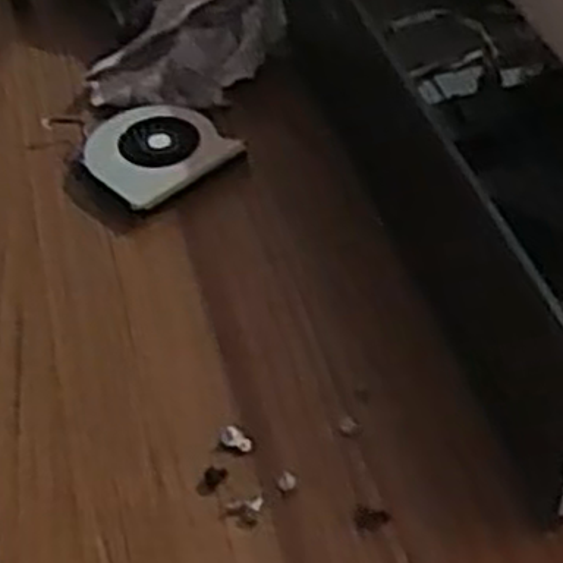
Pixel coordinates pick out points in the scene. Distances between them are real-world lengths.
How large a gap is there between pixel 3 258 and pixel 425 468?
24.1 cm

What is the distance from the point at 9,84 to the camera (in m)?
0.665

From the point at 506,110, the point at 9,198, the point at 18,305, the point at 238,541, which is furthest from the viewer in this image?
the point at 9,198

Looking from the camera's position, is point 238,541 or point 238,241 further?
point 238,241

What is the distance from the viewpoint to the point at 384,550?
0.402m

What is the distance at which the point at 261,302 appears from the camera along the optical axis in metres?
0.488

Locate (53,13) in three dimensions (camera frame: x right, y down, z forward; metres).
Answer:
(-0.152, -0.179, 0.706)

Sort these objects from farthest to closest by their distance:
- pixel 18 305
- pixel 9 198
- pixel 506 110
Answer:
1. pixel 9 198
2. pixel 18 305
3. pixel 506 110

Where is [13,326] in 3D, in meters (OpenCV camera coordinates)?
(-0.123, 0.020, 0.502)

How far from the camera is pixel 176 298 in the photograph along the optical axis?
19.58 inches

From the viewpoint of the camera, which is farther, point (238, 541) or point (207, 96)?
point (207, 96)

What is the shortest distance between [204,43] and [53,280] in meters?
0.187

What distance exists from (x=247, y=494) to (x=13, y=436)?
106 millimetres

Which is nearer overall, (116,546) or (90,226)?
(116,546)

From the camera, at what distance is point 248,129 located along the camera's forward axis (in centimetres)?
59.4

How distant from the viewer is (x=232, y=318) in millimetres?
483

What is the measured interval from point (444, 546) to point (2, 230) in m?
0.285

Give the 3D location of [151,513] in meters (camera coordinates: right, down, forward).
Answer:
(-0.050, 0.090, 0.427)

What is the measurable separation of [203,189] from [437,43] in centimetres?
17.1

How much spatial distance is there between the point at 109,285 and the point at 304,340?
0.103 meters

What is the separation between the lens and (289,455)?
1.427 feet

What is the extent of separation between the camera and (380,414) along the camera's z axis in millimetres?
447
